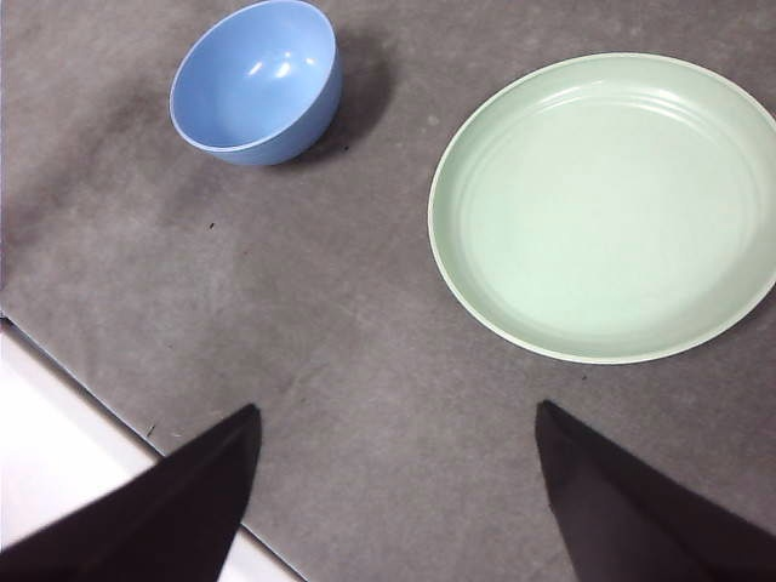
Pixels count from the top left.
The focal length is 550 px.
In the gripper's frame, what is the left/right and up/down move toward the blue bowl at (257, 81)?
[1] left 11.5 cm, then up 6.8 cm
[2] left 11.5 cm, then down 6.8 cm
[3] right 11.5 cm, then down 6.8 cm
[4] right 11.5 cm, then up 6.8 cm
[1] left 11.5 cm, then up 6.8 cm
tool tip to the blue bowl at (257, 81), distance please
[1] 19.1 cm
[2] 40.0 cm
[2] 40.0 cm
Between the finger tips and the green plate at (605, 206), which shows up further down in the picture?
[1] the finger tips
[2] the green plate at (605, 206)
[1] the finger tips
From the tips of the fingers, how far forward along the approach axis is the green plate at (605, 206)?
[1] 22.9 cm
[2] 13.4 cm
[1] 22.9 cm
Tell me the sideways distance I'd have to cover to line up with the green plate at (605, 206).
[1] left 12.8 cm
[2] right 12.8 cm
[2] right 12.8 cm
